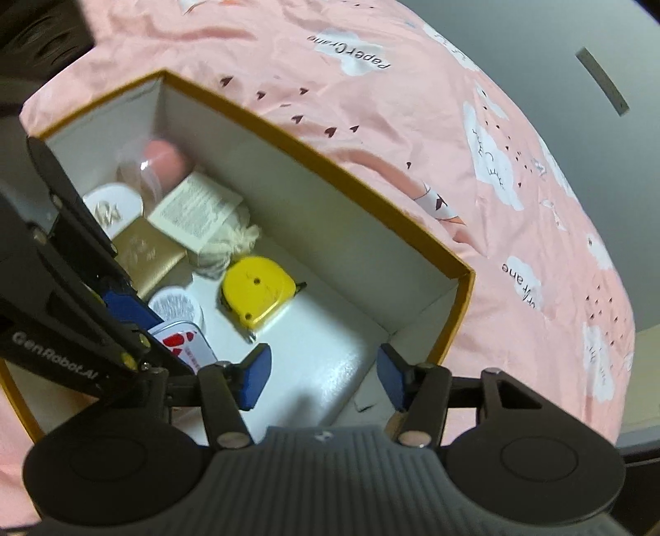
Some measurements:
The point at (161, 383) — depth?
A) 42.8 centimeters B) 24.3 centimeters C) 7.8 centimeters D) 13.8 centimeters
C) 7.8 centimeters
Assess if the point at (394, 154) is at a larger distance from the camera than the yellow tape measure near (258, 295).
A) No B) Yes
B) Yes
Of the two, the point at (287, 319) and the point at (223, 369), which is closest to the camera?
A) the point at (223, 369) B) the point at (287, 319)
A) the point at (223, 369)
